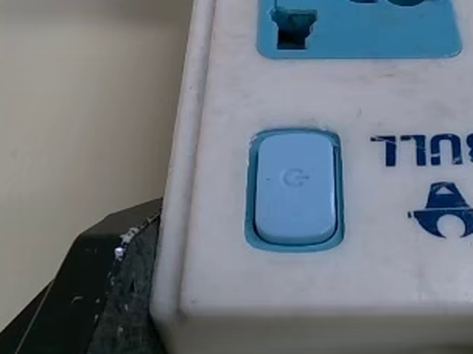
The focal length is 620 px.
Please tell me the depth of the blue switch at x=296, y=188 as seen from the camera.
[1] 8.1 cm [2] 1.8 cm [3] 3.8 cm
1
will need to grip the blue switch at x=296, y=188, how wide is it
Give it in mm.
12 mm
